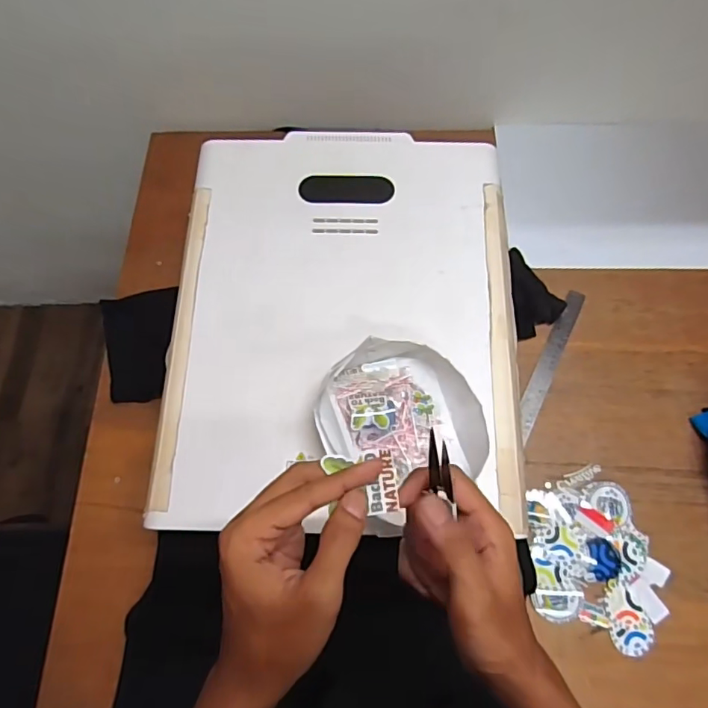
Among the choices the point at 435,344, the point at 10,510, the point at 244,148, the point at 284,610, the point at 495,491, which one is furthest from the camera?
the point at 10,510

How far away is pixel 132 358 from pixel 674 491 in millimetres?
778

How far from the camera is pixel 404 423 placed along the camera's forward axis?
0.56m

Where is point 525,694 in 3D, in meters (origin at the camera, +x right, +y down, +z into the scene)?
(0.100, 0.199, 0.303)

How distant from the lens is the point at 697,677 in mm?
633

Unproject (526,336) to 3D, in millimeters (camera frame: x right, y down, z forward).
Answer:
(262, -27, 789)

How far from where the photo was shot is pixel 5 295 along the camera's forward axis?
5.940 feet

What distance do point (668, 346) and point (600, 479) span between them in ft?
0.78

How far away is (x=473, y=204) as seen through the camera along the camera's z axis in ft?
2.17

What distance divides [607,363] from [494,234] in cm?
28.0

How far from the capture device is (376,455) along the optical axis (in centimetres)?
31.8

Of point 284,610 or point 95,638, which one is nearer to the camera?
point 284,610

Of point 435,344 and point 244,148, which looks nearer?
point 435,344

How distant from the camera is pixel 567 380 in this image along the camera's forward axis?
0.76 meters

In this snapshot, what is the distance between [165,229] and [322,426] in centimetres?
52.5

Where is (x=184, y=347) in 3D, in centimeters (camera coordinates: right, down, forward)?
(-19.8, -0.7, 60.6)

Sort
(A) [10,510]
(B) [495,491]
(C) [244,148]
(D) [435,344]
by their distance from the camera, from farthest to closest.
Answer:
(A) [10,510] > (C) [244,148] > (D) [435,344] > (B) [495,491]

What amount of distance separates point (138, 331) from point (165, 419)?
23.4cm

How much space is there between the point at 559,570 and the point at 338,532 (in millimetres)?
501

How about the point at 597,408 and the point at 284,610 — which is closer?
the point at 284,610

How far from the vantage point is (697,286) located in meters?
0.80

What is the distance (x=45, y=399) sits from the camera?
1.62 meters

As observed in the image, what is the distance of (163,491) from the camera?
1.819 ft
